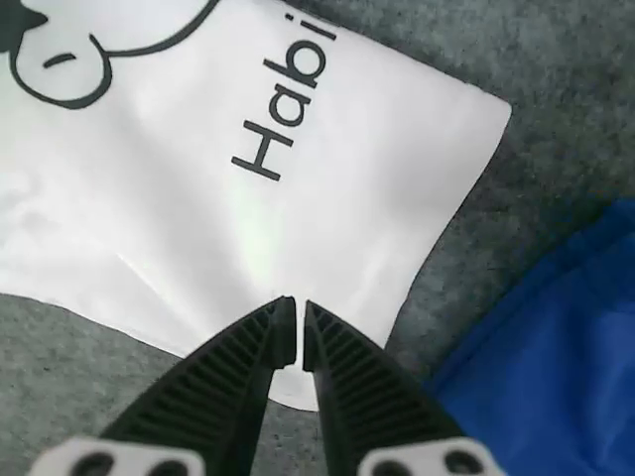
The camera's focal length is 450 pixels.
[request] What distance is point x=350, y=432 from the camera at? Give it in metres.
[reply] Approx. 0.083 m.
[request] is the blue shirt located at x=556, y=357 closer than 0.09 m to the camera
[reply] No.
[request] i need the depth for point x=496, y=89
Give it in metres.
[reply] Approx. 0.165 m.
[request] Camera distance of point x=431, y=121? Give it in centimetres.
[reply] Approx. 16.9 cm.
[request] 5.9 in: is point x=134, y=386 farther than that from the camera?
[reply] Yes.
